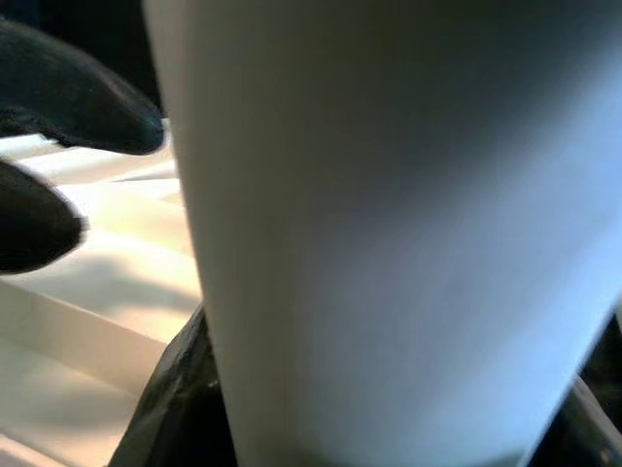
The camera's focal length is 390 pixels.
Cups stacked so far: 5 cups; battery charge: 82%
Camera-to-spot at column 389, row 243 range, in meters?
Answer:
~0.052 m
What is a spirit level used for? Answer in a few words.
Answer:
Checking that surfaces are level
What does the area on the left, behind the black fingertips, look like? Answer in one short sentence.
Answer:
It has pale, cream-coloured surfaces with ridges or edges, lit by bright light.
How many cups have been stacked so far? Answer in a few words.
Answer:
5 cups
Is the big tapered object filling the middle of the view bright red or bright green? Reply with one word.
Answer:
Neither
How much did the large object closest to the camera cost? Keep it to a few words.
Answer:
Can't tell from the photo
